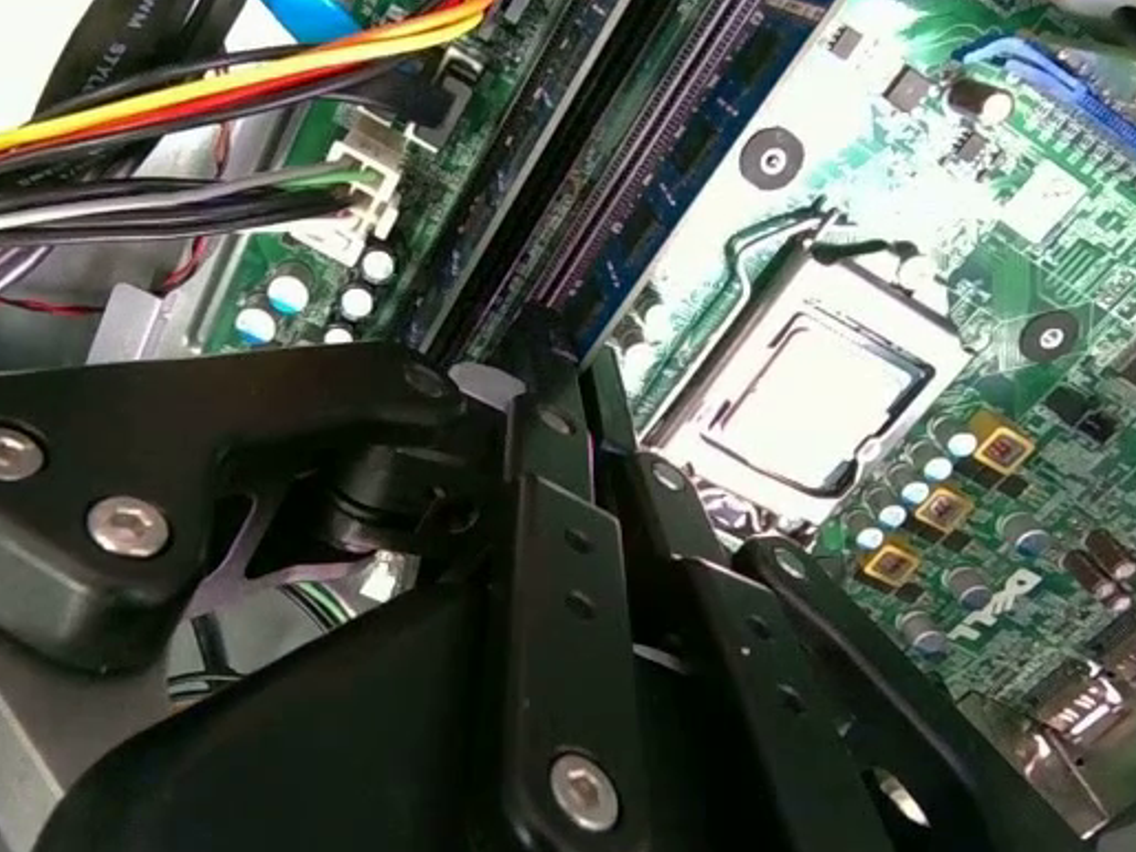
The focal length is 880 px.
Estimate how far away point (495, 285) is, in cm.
16.9
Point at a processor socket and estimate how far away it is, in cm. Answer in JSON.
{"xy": [834, 363], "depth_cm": 18.0}
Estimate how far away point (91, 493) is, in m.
0.07
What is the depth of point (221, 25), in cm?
11.1
